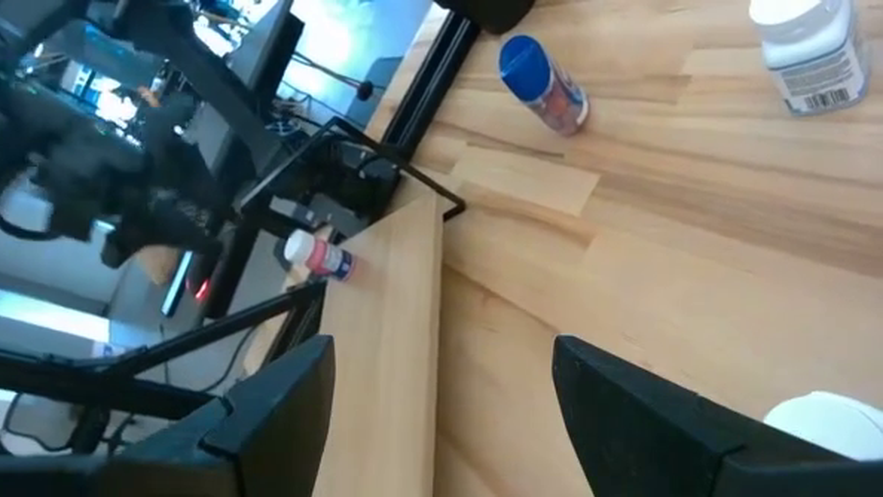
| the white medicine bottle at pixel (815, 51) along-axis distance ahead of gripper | 20 cm |
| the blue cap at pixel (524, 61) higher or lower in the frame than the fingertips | higher |
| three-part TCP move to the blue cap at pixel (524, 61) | right: 9 cm / up: 8 cm / forward: 35 cm |
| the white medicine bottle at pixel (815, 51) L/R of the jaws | right |
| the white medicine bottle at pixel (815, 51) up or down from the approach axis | up |
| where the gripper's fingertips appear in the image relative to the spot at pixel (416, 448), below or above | above |
